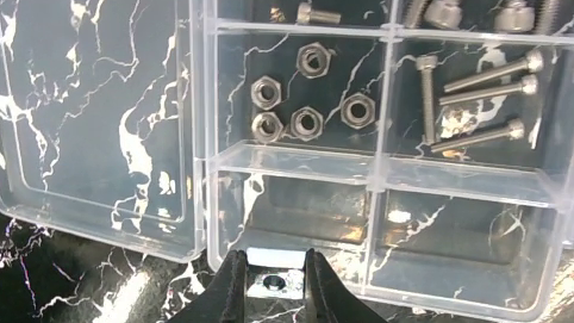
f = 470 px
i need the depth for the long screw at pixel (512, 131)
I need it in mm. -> about 183 mm
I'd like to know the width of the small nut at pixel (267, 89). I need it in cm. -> about 1.3 cm
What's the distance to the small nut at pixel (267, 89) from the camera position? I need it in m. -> about 0.204 m
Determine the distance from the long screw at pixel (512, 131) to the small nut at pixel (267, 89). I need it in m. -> about 0.102 m
